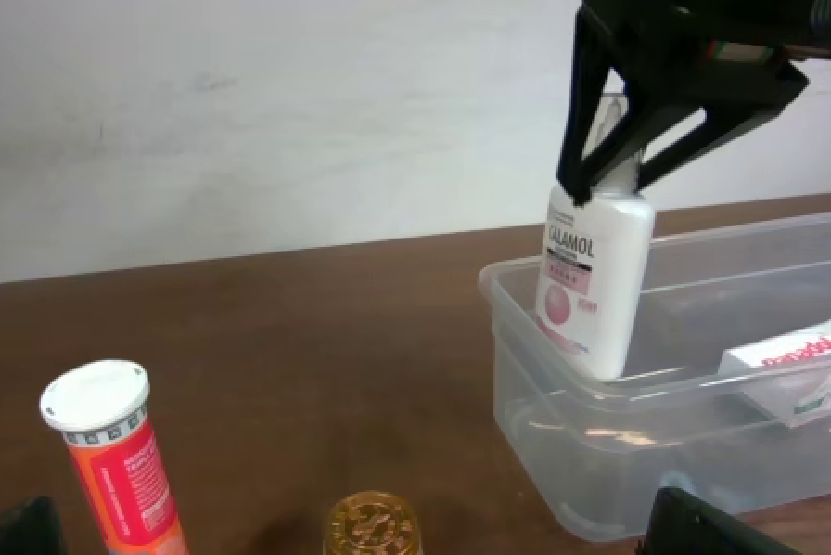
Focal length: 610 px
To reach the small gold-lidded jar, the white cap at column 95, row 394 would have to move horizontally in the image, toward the right.
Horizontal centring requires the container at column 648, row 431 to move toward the left.
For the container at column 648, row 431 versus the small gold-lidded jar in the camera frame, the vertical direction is up.
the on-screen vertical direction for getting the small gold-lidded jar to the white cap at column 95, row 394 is up
